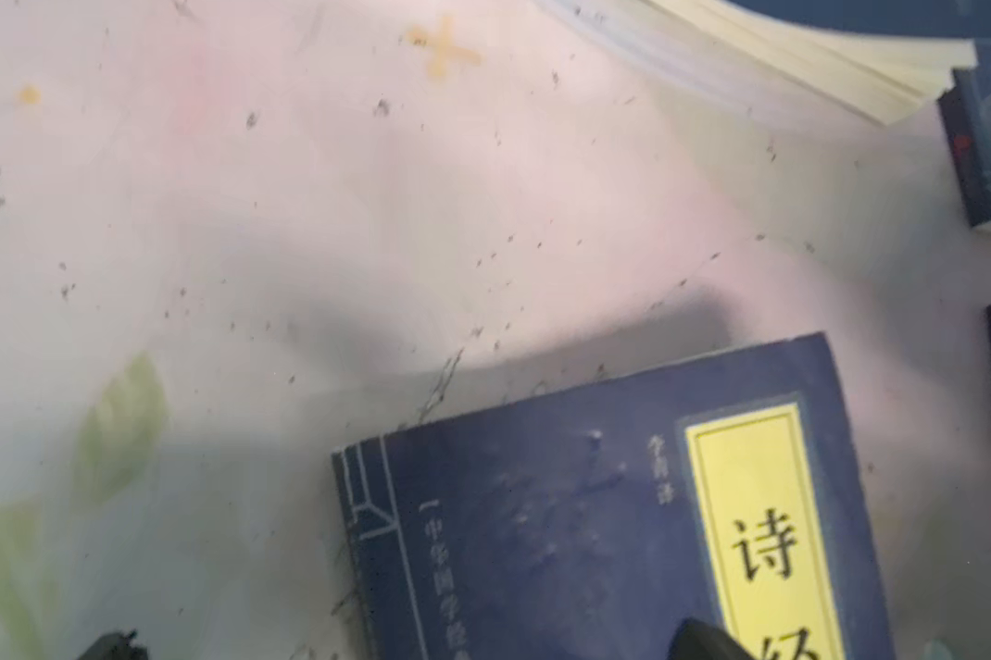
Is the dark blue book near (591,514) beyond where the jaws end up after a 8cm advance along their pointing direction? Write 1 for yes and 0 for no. 0
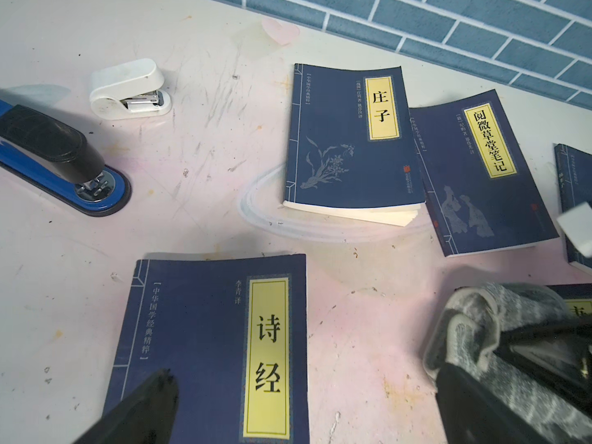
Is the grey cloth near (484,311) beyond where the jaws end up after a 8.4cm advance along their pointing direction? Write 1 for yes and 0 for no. 1
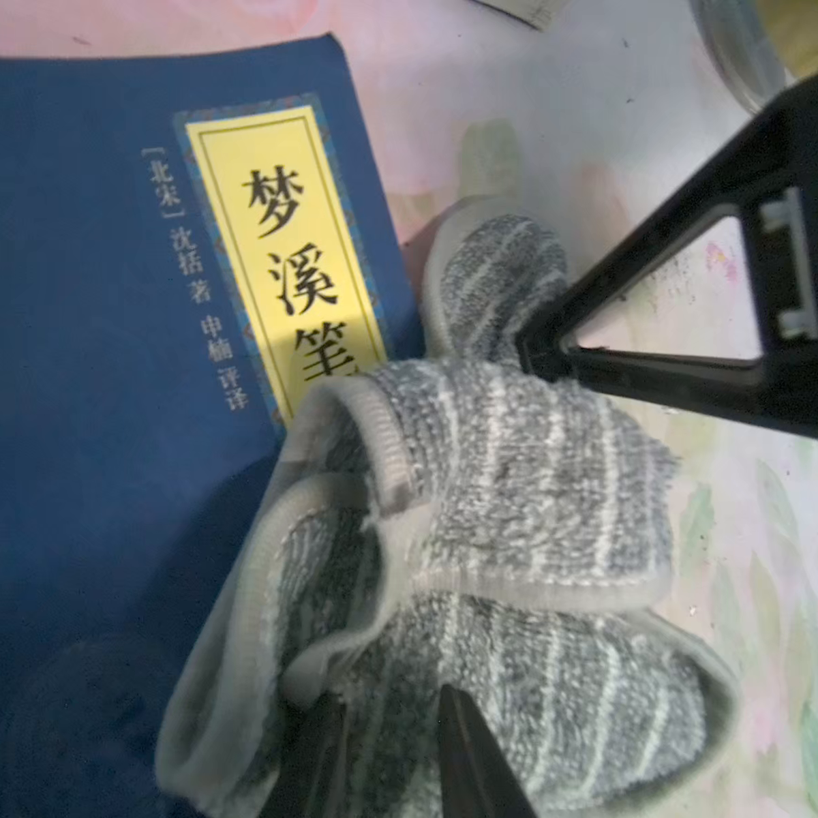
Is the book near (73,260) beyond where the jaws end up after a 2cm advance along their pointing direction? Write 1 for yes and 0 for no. 1
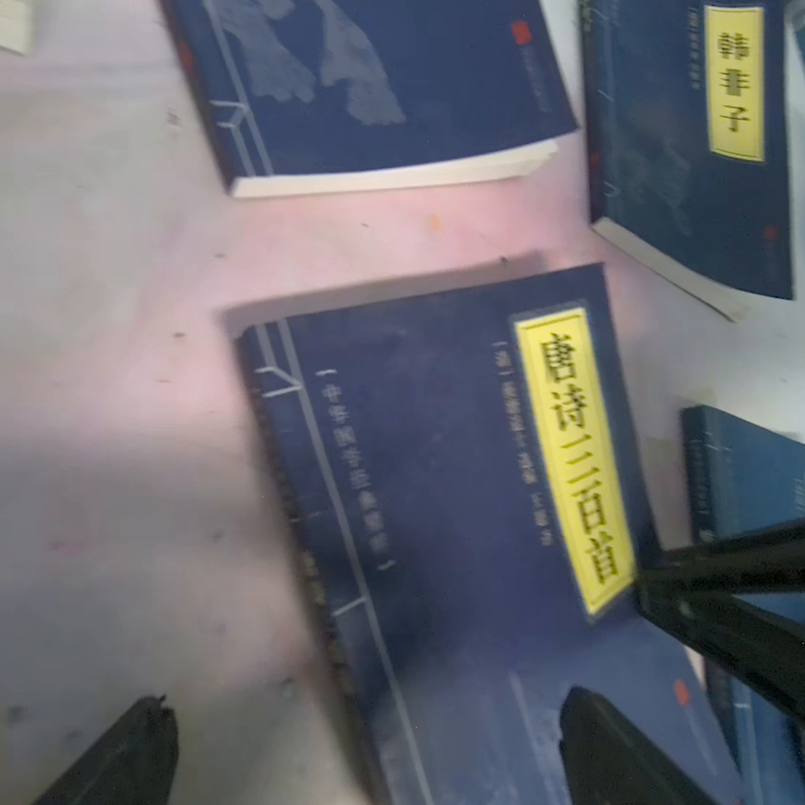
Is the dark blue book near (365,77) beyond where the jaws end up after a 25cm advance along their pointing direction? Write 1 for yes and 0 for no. 0
